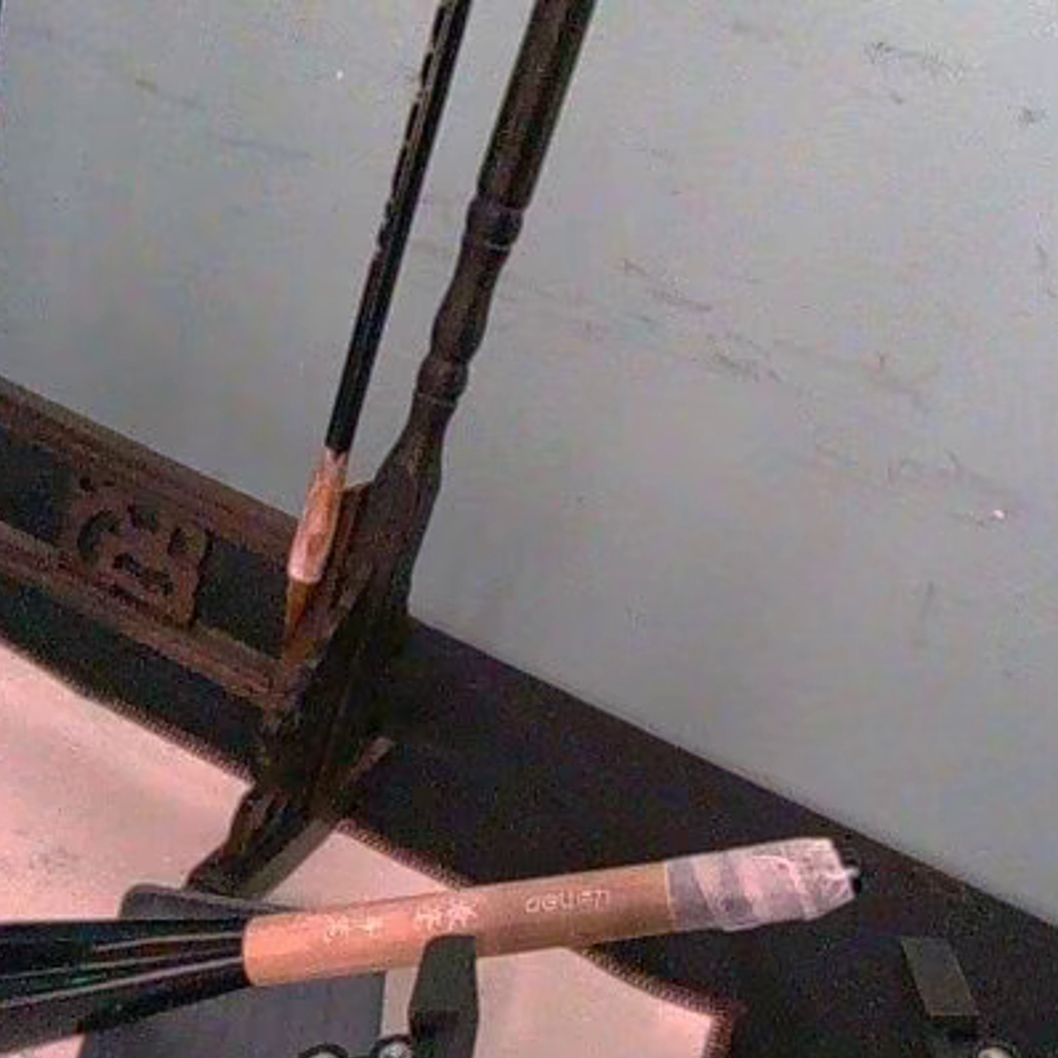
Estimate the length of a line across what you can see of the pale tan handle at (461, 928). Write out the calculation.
True span ≈ 11.2 cm
Opposite edges: (246, 960), (849, 872)
Span in the image = √((849 − 246)² + (960 − 872)²) = 609 px
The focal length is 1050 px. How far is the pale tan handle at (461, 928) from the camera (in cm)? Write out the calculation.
Depth = focal length × true span / span in the image = 1050 × 11.2 / 609 = 19.3 cm
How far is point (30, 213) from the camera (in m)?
0.477
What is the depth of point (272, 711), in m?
0.277
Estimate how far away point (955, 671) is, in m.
0.436
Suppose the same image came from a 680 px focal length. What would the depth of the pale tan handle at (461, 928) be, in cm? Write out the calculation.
Depth = focal length × true span / span in the image = 680 × 11.2 / 609 = 12.5 cm
